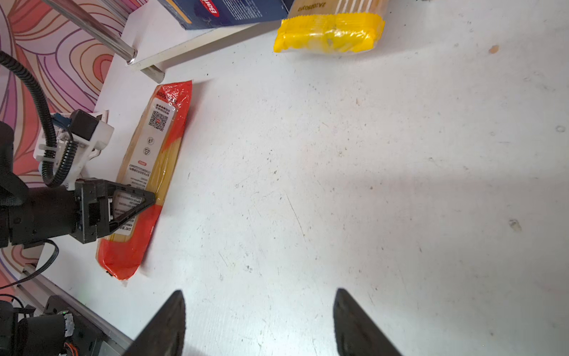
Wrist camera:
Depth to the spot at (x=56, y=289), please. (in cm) ~42.7 cm.
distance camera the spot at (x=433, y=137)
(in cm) ~22.3 cm.
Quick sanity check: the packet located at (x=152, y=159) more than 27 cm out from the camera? Yes.
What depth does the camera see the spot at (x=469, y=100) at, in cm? ~21.9 cm.
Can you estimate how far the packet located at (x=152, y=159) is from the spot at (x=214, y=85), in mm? ~149 mm.
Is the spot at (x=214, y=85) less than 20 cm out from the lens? No.
